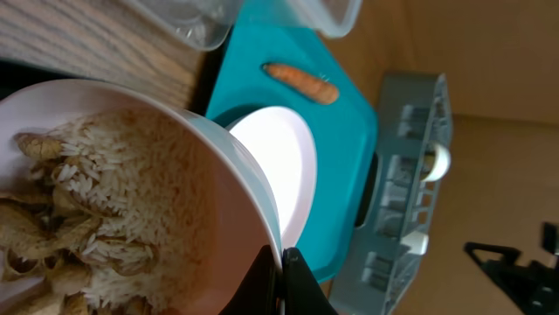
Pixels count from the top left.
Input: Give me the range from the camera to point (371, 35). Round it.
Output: Somewhere near 47 cm.
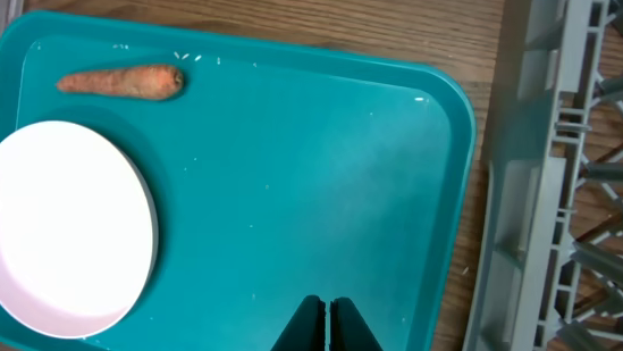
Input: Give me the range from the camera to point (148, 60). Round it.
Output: Somewhere near 32 cm.
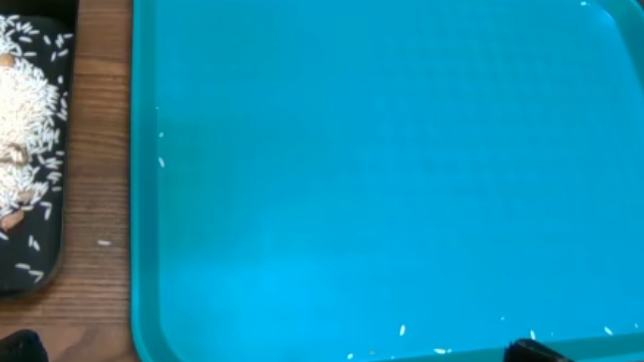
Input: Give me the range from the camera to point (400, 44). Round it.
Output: Somewhere near 35 cm.
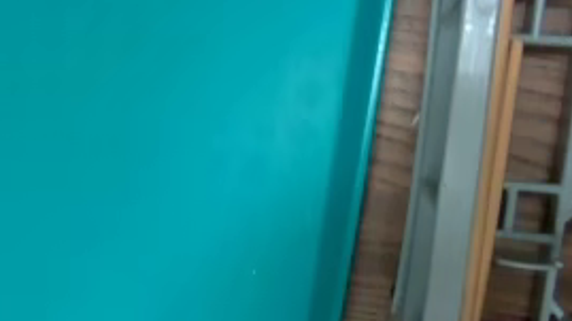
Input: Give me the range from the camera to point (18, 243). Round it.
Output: Somewhere near 31 cm.
